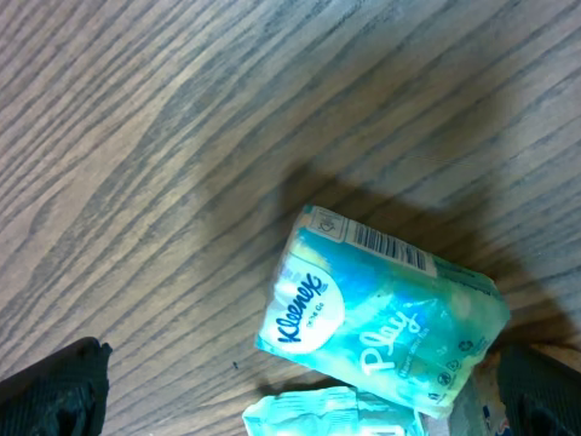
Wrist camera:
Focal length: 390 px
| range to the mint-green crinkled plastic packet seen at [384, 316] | 13 cm |
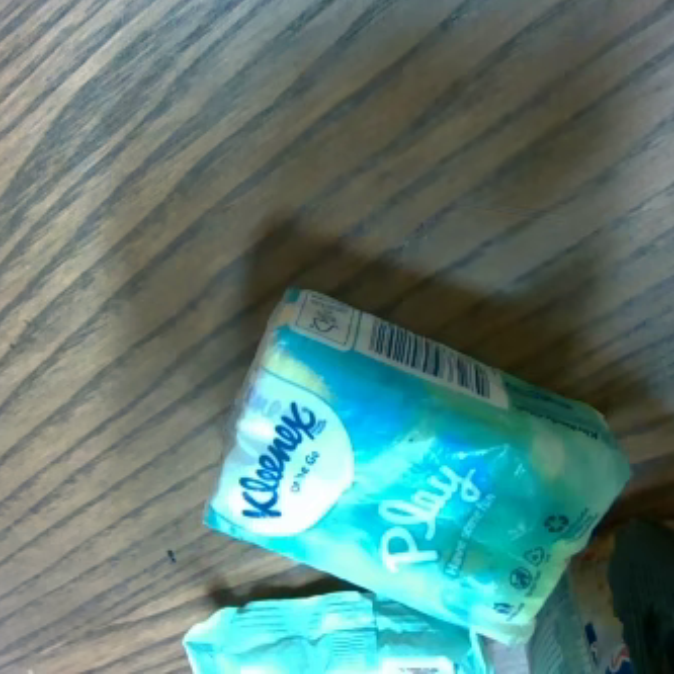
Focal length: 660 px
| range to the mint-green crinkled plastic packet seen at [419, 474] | 13 cm |
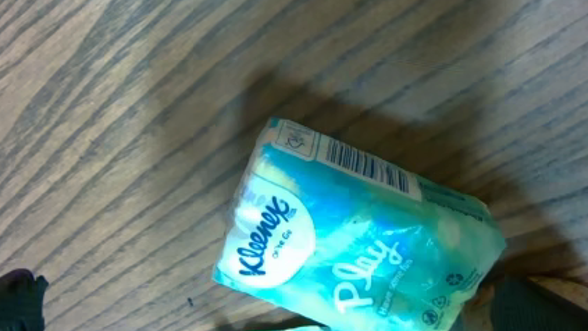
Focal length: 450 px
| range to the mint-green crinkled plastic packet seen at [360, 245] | 12 cm |
